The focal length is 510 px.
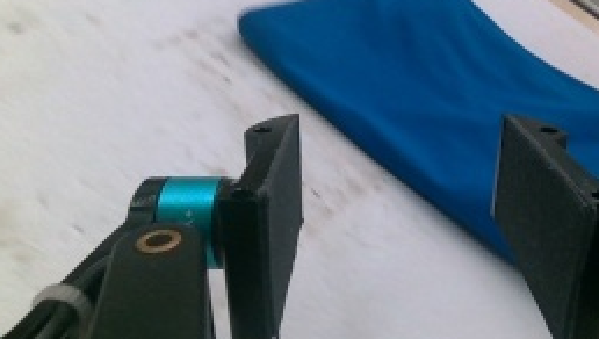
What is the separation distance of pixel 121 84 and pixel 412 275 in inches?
5.78

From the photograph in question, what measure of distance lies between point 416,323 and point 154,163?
117 millimetres

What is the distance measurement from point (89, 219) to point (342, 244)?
91mm

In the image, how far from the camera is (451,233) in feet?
0.726

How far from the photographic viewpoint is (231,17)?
0.925ft

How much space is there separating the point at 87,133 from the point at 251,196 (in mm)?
146

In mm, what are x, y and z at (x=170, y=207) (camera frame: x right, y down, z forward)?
(-20, 6, 83)

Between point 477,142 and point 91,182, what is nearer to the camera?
point 91,182

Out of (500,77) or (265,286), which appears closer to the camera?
(265,286)

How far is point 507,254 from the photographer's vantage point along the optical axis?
0.713 feet

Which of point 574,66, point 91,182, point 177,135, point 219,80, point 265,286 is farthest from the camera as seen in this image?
point 574,66

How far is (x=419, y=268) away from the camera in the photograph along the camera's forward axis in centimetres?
20.3

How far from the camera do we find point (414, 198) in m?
0.230

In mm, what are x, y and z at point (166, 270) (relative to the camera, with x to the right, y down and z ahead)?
(-17, 13, 66)

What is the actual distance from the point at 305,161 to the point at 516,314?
0.362 ft

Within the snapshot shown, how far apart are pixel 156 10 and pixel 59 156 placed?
108 mm

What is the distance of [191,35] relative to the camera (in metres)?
0.262

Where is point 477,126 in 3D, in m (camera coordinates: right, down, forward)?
(0.100, -0.024, 0.274)

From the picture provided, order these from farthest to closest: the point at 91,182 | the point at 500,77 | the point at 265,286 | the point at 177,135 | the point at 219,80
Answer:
the point at 500,77
the point at 219,80
the point at 177,135
the point at 91,182
the point at 265,286

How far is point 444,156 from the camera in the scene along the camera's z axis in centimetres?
25.0

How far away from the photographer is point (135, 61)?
237mm

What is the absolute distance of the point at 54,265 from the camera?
166 mm

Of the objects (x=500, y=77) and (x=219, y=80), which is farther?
(x=500, y=77)
